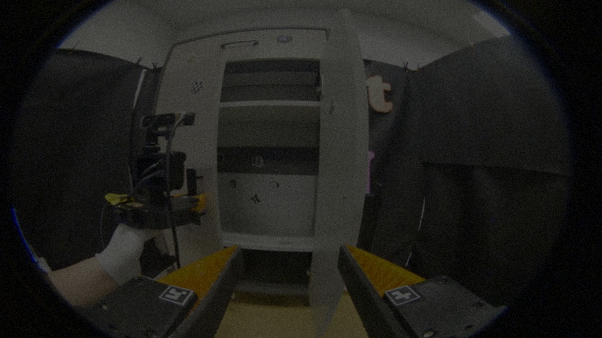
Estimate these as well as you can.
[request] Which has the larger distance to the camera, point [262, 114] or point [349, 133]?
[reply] point [262, 114]
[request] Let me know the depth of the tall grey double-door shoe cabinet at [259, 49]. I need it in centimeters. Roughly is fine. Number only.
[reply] 43
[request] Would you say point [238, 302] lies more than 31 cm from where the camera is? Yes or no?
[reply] Yes
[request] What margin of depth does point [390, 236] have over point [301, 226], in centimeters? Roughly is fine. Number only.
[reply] 30
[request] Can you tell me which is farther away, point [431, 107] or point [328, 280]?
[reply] point [431, 107]
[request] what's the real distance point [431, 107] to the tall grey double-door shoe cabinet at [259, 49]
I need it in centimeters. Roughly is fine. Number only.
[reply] 107
